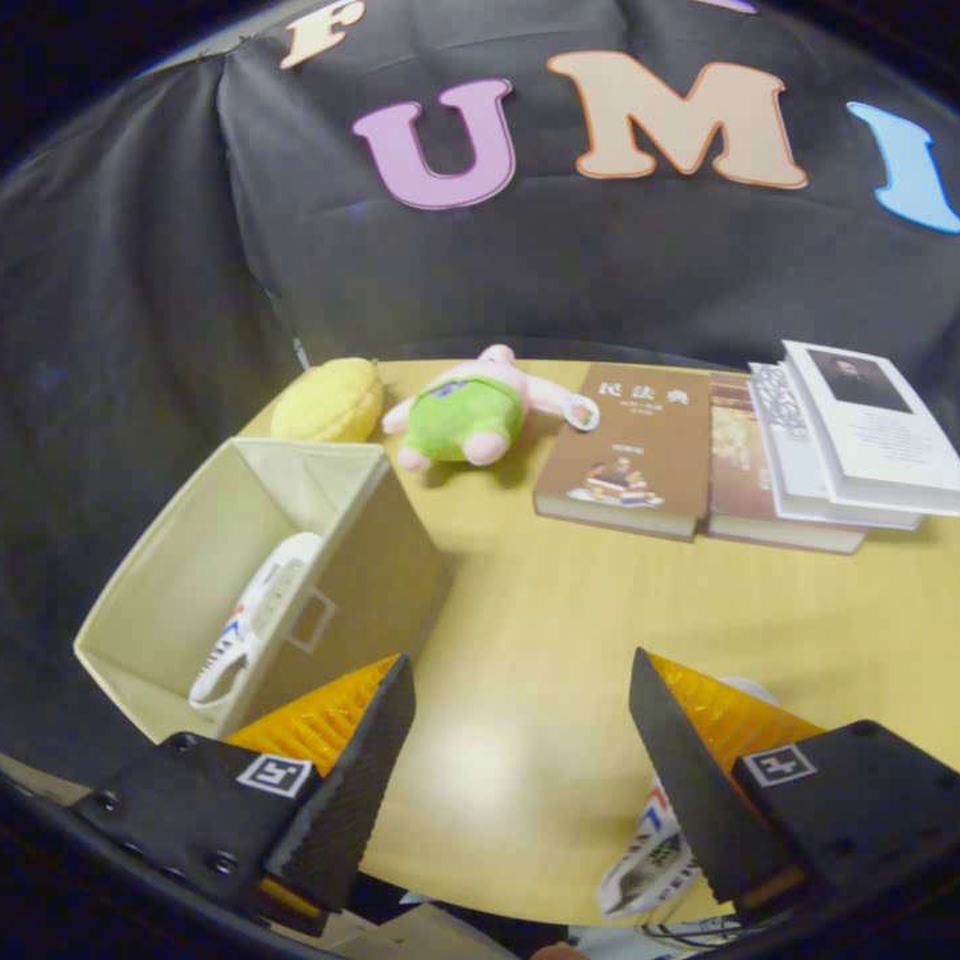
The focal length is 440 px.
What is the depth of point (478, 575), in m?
0.404
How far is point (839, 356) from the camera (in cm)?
42.0
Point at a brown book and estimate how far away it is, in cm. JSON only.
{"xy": [626, 471], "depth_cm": 42.6}
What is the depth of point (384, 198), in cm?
58.8
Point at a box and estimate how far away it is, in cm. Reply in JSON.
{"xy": [276, 488], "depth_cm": 37.3}
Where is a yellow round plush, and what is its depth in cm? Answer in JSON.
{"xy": [330, 404], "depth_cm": 51.9}
